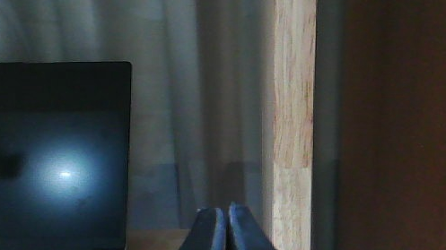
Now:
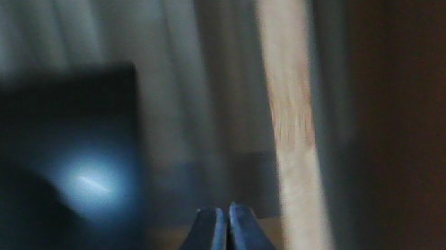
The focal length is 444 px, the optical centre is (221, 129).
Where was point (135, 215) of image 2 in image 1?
[116, 211]
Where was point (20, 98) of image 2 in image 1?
[11, 84]
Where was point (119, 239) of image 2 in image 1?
[98, 234]
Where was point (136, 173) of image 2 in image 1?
[122, 169]
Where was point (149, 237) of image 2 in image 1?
[128, 234]
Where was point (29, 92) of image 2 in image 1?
[20, 79]
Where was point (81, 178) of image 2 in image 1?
[65, 170]
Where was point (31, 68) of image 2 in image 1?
[24, 56]
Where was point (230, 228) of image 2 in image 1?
on the gripper
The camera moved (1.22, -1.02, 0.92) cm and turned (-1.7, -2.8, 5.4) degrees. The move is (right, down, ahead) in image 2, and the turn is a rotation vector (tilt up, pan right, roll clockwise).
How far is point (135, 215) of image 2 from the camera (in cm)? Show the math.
Same point in image 1: (116, 211)
Lens distortion: small
Corrected for the turn = (116, 211) rotated by (1.7, 2.8, -5.4) degrees = (147, 205)
Parallax in x = 147 - 135 = 12 px
Pixels from centre = 147 - 221 = -74 px
Depth = (focal length * move right - pixels from centre * move ahead) / parallax = (444 * 1.22 - (-74) * 0.92) / 12 = (541.68 - (-68.08)) / 12 = 609.76 / 12 = 50.8 cm
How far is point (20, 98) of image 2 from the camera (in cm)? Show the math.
Same point in image 1: (11, 84)
Lens distortion: small
Corrected for the turn = (11, 84) rotated by (1.7, 2.8, -5.4) degrees = (33, 90)
Parallax in x = 33 - 20 = 13 px
Pixels from centre = 33 - 221 = -188 px
Depth = (focal length * move right - pixels from centre * move ahead) / parallax = (444 * 1.22 - (-188) * 0.92) / 13 = (541.68 - (-172.96)) / 13 = 714.64 / 13 = 55.0 cm
